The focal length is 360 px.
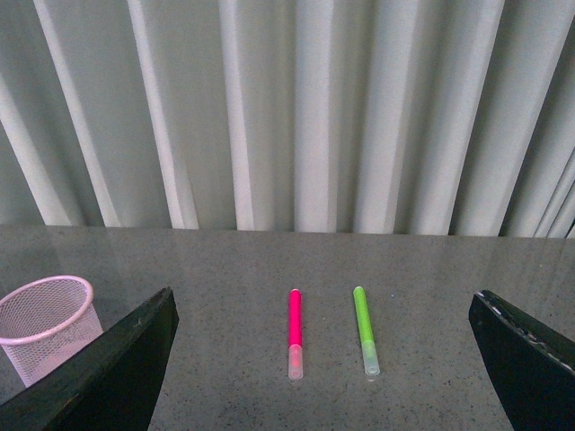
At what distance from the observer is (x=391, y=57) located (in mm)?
502

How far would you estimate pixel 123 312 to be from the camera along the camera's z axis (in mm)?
477

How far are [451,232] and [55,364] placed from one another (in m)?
0.628

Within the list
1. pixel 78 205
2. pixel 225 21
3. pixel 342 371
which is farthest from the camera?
pixel 78 205

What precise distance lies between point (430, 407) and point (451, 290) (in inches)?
7.87

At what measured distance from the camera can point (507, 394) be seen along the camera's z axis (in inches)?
3.31

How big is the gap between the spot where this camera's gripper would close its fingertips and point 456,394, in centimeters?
34.8

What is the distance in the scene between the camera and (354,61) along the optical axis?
0.536 m

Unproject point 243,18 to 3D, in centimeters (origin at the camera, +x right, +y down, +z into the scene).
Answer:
(-6.0, -27.3, 48.1)

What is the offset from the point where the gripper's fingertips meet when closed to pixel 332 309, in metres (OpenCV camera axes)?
(0.052, 0.096, 0.374)

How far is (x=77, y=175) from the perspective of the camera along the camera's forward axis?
2.175ft

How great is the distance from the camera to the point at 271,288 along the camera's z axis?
51.4 cm

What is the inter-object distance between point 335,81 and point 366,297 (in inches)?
12.39

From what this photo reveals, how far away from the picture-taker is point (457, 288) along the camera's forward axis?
51.2cm

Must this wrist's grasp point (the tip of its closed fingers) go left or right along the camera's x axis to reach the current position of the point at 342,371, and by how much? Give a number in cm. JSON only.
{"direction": "right", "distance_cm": 5.2}

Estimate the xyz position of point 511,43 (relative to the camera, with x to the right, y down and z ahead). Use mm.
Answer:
(311, -246, 493)

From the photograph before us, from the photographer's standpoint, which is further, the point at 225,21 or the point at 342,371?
the point at 225,21

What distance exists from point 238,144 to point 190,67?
5.32 inches

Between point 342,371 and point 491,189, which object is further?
point 491,189

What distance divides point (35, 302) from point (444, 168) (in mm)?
581

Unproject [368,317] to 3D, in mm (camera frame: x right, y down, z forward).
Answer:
(101, 122, 448)

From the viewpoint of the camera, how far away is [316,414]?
34.7 centimetres

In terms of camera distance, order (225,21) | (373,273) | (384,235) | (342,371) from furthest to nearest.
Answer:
(384,235), (373,273), (225,21), (342,371)

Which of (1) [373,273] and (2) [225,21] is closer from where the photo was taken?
(2) [225,21]

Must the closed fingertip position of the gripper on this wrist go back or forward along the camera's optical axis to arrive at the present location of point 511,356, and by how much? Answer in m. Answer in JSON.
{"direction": "back", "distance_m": 0.019}

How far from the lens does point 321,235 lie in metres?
0.640
